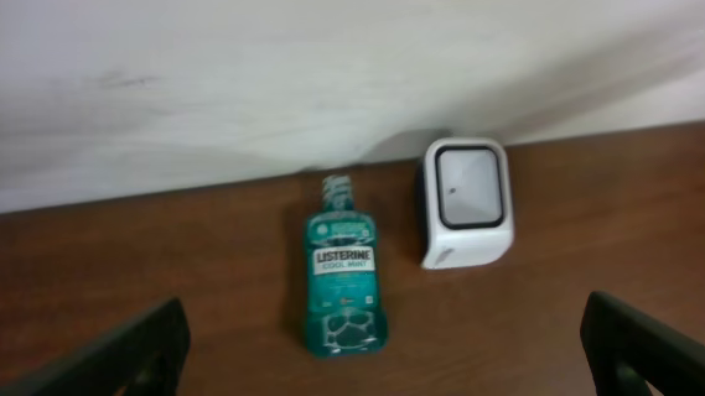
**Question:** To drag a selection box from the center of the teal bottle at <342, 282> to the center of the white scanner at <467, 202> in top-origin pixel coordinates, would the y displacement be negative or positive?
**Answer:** Negative

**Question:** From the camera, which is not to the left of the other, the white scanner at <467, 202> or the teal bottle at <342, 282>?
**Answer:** The white scanner

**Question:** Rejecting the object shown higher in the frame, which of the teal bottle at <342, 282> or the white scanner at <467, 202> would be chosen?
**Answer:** The teal bottle

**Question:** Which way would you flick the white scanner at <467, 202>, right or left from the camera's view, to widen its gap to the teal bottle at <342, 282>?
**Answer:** Right

